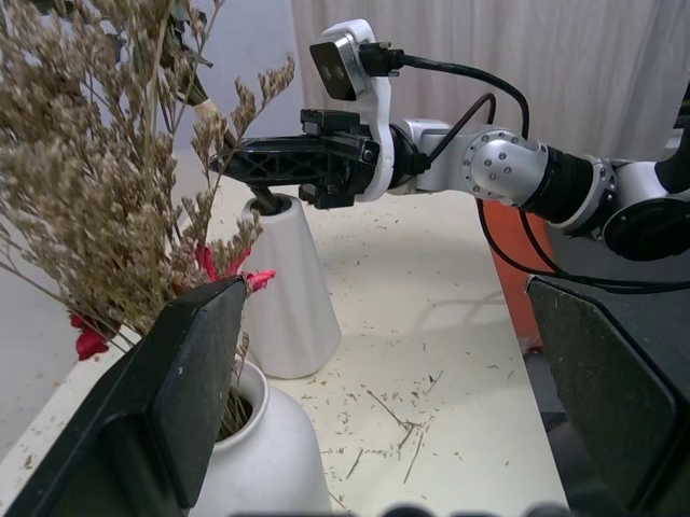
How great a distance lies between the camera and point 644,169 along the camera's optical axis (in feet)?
1.07

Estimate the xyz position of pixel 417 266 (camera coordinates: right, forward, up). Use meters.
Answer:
(0.079, 0.459, -0.007)

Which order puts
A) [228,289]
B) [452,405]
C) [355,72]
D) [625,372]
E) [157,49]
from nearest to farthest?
[625,372]
[228,289]
[157,49]
[355,72]
[452,405]

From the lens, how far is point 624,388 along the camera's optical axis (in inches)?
2.67

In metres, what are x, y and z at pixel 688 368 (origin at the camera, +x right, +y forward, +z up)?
(0.050, 0.062, -0.016)

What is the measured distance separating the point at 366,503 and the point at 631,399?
24.3 centimetres

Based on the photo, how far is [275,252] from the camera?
0.935ft

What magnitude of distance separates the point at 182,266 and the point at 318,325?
20.8 cm

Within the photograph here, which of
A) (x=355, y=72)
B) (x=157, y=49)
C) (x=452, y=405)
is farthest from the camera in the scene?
(x=452, y=405)

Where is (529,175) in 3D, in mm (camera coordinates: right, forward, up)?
(143, 326, 66)

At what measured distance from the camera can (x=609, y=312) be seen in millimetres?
74

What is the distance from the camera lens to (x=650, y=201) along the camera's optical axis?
0.31 meters

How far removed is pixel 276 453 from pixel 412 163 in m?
0.22

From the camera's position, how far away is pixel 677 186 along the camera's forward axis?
0.993 ft

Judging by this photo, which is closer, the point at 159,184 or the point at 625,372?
the point at 625,372

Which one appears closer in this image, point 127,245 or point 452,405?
point 127,245

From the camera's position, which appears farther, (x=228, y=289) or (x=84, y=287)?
(x=84, y=287)

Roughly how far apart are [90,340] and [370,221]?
0.42 m

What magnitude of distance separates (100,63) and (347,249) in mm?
390

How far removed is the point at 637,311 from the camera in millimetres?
74

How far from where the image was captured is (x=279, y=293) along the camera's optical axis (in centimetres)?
30.1

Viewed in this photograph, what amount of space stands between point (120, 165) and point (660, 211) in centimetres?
34.9

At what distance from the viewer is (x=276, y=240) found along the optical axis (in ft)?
0.92
